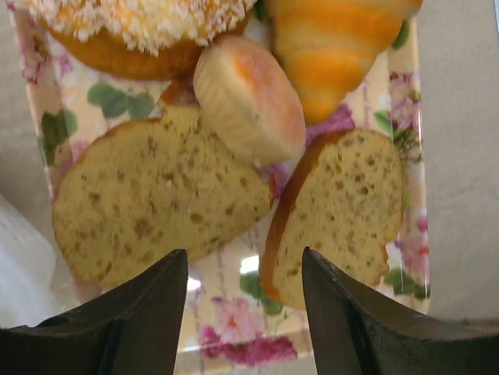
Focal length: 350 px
Please say whether the bun is too wide for gripper fingers that open to 2 cm. Answer: Yep
Moving the bun horizontally to reach the croissant: right or left? Answer: right
